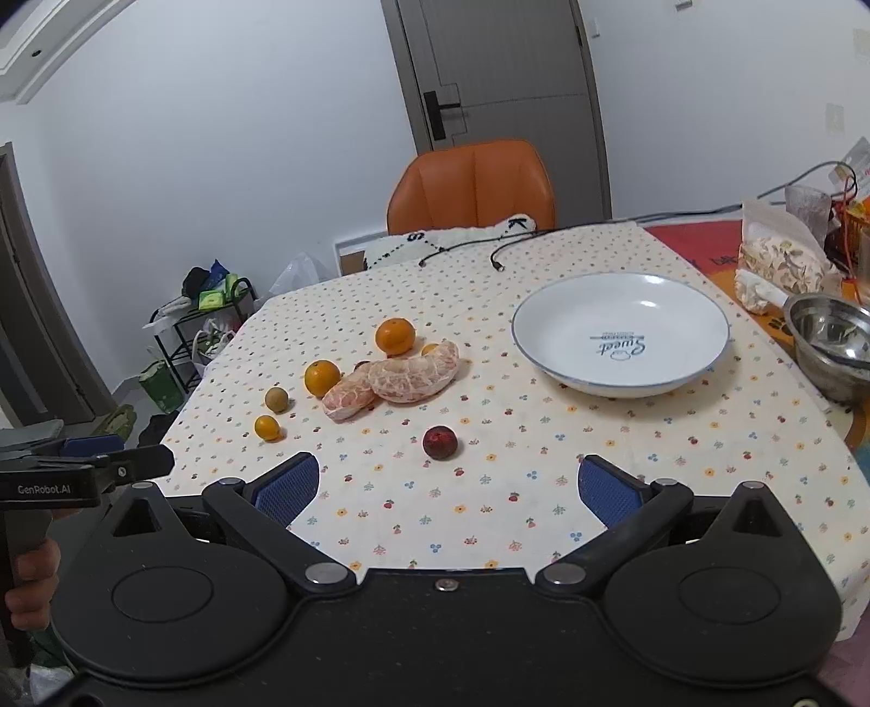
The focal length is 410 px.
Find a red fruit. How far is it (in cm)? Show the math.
Pixel: (439, 440)
Endpoints: (424, 450), (455, 435)
Apparent size = √((455 - 424)² + (450 - 435)²) = 34 px
Physical size ≈ 2.7 cm
Depth = focal length × physical size / apparent size = 410 × 2.7 / 34 = 32.6 cm
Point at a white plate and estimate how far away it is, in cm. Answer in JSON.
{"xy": [611, 335], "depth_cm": 38.6}
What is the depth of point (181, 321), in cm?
184.1
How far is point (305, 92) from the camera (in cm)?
149.2
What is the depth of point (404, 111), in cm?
158.2
